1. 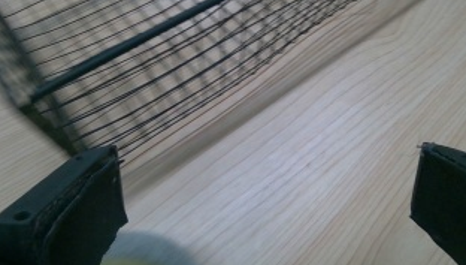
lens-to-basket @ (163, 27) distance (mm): 123
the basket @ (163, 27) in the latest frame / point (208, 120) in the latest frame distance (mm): 87
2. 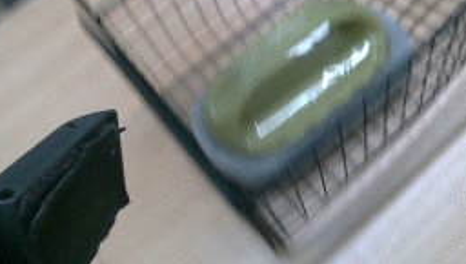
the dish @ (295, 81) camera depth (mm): 202
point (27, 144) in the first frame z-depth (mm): 194
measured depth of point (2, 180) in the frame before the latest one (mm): 183
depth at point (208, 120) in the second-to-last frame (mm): 203
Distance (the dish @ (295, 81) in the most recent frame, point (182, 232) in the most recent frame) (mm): 106
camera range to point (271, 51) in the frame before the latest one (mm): 228
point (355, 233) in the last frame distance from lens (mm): 201
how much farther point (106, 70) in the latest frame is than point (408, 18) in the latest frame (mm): 59
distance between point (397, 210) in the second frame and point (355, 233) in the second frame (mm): 25
